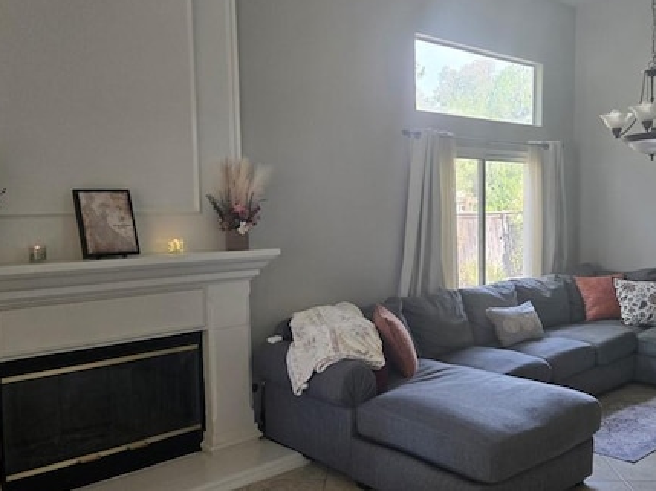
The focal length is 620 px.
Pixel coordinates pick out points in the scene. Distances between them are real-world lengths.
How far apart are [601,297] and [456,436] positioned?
10.6 ft

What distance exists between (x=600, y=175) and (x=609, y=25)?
146cm

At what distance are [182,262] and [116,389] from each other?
744 mm

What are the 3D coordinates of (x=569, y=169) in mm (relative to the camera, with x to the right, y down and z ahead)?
(2457, -778, 6089)

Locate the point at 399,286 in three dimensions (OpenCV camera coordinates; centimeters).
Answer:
(54, 31, 460)

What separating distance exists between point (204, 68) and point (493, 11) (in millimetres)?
2940

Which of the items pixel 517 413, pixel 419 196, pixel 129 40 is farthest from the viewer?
pixel 419 196

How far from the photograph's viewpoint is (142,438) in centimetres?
340

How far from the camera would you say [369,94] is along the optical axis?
4.39 m

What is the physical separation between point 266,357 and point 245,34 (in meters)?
1.93

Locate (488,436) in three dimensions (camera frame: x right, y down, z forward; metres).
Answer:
(0.69, 0.82, 2.59)

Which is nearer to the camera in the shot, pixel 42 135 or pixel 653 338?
pixel 42 135

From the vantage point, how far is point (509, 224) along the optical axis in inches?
222

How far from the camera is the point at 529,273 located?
570 cm

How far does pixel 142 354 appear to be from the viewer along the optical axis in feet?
11.0

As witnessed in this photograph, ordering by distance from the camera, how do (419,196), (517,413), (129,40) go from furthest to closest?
(419,196), (129,40), (517,413)

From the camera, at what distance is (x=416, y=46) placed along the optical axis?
4.75 meters

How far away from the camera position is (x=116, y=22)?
326 centimetres

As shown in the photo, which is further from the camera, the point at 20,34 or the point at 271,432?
the point at 271,432

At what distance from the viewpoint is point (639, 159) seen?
5653mm

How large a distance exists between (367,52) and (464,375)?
2.36 m

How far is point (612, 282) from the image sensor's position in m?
5.37
